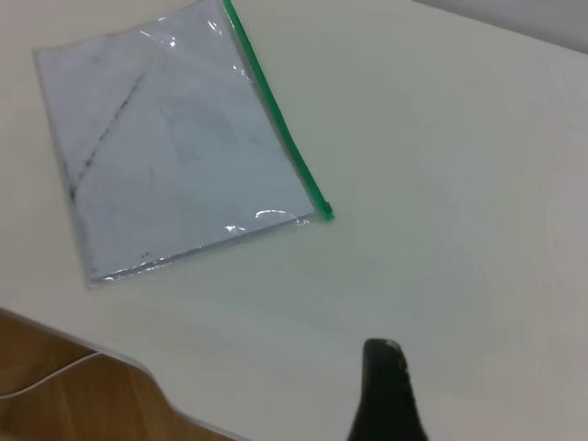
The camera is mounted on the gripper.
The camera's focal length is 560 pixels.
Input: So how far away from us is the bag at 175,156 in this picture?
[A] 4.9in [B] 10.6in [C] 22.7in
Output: C
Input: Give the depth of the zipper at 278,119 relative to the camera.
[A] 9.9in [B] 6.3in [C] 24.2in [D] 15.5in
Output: C
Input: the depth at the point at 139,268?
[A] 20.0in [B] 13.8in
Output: A
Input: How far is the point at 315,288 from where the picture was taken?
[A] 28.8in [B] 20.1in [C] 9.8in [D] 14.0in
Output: B
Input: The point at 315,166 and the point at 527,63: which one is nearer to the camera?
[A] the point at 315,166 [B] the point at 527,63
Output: A
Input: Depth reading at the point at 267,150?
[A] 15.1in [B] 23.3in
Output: B
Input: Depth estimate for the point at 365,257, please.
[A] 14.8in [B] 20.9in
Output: B
